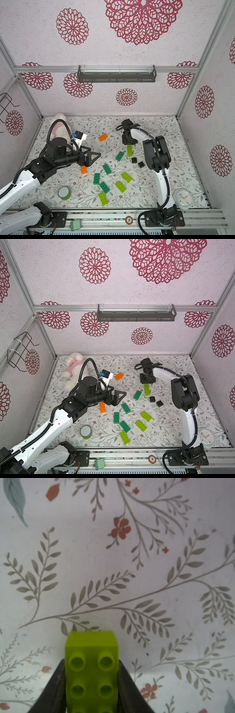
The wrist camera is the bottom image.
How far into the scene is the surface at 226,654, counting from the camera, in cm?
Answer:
12.0 cm.
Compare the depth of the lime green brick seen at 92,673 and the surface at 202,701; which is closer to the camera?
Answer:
The lime green brick seen at 92,673.
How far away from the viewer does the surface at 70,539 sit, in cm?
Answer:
8.3 cm.
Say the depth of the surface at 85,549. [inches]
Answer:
3.4 in.
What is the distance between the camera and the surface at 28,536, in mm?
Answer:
76 mm.
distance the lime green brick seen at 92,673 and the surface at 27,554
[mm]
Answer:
82 mm.
